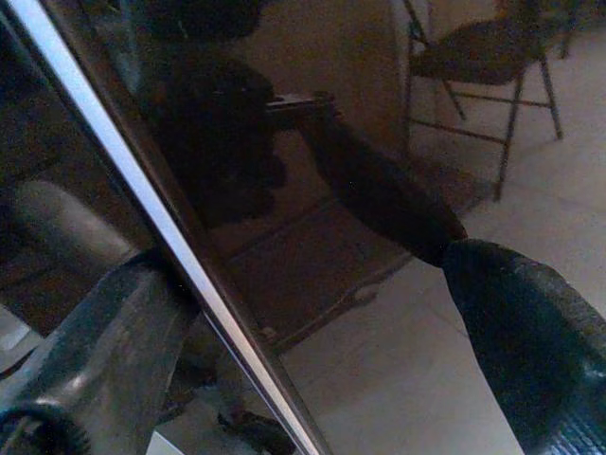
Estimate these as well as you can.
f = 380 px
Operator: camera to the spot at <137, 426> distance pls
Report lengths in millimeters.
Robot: 65 mm
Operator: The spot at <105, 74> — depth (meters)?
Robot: 0.061 m
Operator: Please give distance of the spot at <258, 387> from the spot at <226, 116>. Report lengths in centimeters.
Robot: 7.9 cm
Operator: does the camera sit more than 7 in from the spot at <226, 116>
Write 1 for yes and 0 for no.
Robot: 0
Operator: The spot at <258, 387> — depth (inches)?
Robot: 4.4 in
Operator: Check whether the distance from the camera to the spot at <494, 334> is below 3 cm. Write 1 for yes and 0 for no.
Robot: 0
